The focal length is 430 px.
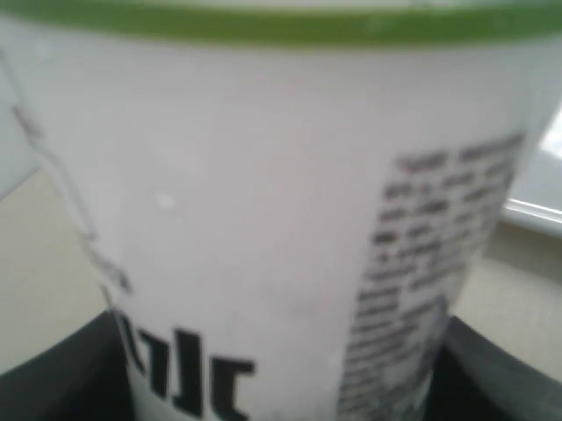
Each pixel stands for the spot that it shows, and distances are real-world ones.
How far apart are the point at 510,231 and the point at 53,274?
0.743 ft

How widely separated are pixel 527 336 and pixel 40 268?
0.23 metres

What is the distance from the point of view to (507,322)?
0.16m

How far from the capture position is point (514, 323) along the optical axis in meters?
0.16

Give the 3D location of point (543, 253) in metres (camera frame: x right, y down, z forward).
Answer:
(0.104, 0.024, 0.171)

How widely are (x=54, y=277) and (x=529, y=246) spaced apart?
0.23 meters

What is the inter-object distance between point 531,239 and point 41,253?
9.82 inches

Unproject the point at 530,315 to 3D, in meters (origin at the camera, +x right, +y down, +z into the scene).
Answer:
(0.090, 0.044, 0.156)

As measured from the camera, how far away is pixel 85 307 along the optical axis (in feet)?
0.70

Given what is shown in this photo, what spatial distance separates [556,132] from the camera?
0.21 meters

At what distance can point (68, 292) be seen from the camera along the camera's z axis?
0.22 metres

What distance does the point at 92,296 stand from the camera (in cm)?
21.7

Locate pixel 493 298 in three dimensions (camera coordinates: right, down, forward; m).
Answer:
(0.081, 0.041, 0.165)

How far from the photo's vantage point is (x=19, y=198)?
29.7cm

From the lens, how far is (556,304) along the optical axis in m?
0.16

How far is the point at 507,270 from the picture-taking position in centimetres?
17.0
